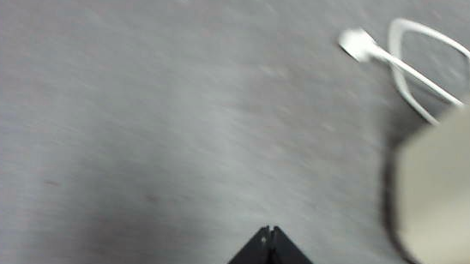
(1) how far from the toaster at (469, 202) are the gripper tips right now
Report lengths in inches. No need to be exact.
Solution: 9
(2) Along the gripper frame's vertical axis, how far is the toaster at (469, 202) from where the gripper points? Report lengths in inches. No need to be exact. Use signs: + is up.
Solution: -3
